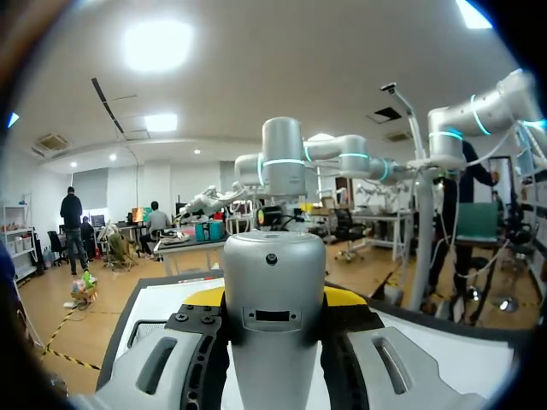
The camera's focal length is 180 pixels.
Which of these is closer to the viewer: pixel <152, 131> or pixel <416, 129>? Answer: pixel <416, 129>
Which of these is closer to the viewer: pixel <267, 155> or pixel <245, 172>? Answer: pixel <267, 155>
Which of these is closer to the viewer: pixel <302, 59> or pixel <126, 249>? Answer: pixel <302, 59>
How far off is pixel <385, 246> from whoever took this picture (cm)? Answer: 325 centimeters or so.
